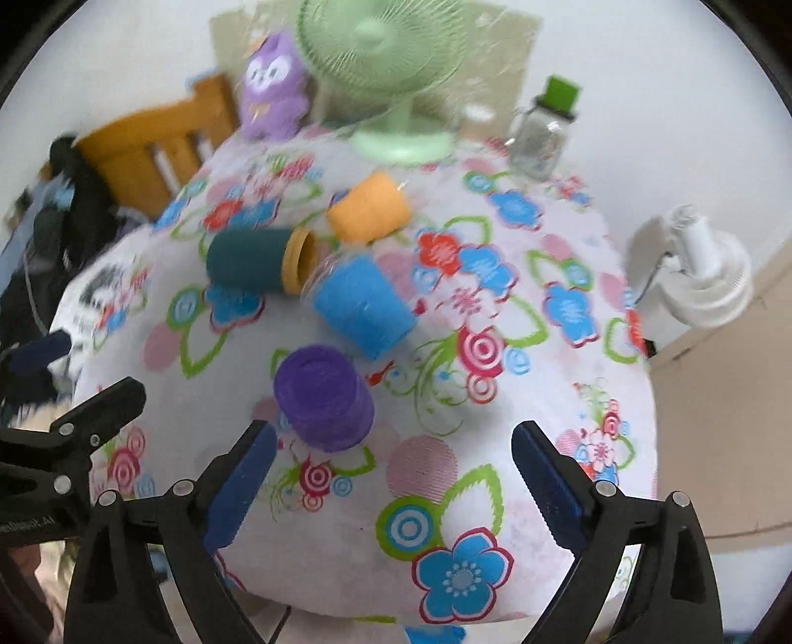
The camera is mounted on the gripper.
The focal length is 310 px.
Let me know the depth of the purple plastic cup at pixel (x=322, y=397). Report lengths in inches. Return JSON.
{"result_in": 7.0}

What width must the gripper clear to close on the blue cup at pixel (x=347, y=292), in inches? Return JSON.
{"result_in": 2.3}

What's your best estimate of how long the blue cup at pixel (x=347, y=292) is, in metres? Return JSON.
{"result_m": 0.085}

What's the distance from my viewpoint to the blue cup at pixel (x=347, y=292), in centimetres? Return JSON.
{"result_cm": 23.1}

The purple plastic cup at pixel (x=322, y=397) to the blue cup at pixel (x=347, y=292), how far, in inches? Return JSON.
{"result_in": 3.5}

